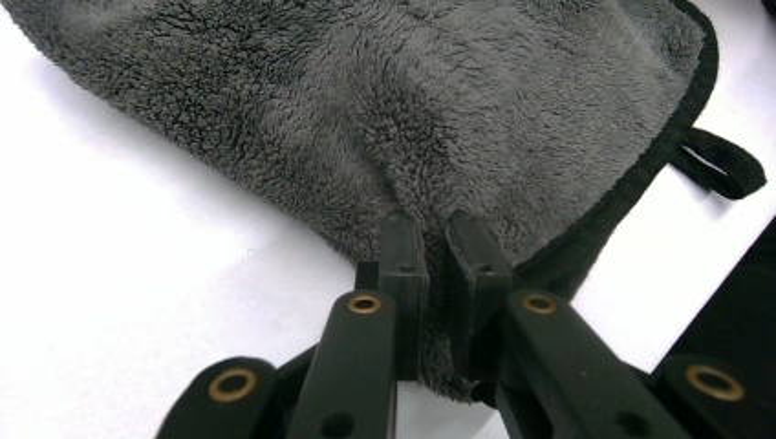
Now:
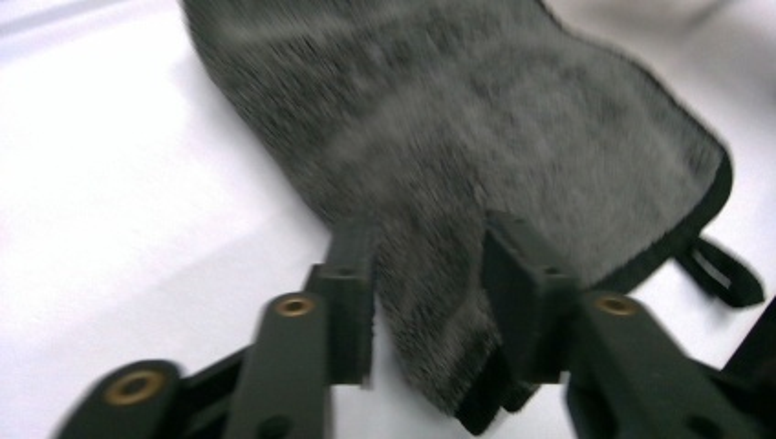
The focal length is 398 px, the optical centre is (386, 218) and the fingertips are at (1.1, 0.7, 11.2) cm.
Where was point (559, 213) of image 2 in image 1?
[532, 147]
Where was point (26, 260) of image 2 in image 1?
out of view
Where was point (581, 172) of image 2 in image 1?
[549, 93]
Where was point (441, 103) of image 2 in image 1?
[378, 40]
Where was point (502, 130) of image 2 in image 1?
[456, 58]
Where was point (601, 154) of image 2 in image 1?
[569, 65]
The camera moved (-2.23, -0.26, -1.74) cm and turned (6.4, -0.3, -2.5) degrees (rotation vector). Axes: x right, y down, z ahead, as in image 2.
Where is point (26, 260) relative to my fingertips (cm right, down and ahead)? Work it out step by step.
Same point in image 1: out of view, so can't triangulate
Depth ≈ 12.3 cm
Right of the camera ≈ -11.3 cm
Down from the camera ≈ 1.3 cm
From the fingertips = (right, down, depth) - fingertips = (-11.3, 1.3, 12.3) - (1.1, 0.7, 11.2) = (-12.4, 0.6, 1.1) cm
If I closed now, would that point be between the fingertips? no
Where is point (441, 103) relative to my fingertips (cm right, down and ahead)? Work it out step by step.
Same point in image 1: (378, 40)
Lens distortion: small
Without the rotation = (378, 40) rotated by (-6.4, 0.3, 2.5) degrees = (387, 91)
Disparity in x = 387 - 441 = -54 px
Pixels from centre = 387 - 386 = 1 px
Depth = (focal length · move right - pixels from centre · move ahead) / disparity = (398 · (-2.23) - 1 · (-1.74)) / (-54) = (-887.54 - (-1.74)) / (-54) = -885.8 / (-54) = 16.4 cm
Right of the camera = (x - centre x) · depth / focal length = (441 - 386) · 16.4 / 398 = 2.3 cm
Down from the camera = (y - centre y) · depth / focal length = (103 - 218) · 16.4 / 398 = -4.7 cm
From the fingertips = (right, down, depth) - fingertips = (2.3, -4.7, 16.4) - (1.1, 0.7, 11.2) = (1.2, -5.4, 5.2) cm
If I closed now, would that point be between the fingertips? no
